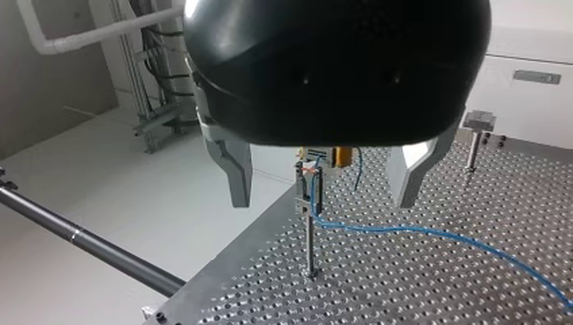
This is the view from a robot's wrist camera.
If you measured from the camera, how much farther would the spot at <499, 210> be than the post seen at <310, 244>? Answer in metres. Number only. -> 0.122
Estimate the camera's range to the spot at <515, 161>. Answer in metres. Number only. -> 0.755
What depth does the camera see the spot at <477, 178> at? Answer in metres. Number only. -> 0.719
